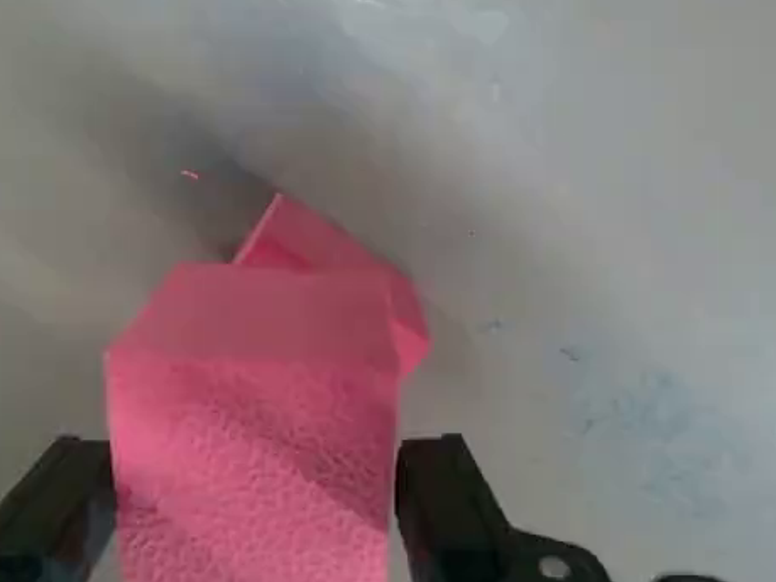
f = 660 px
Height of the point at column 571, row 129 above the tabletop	0mm
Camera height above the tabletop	239mm
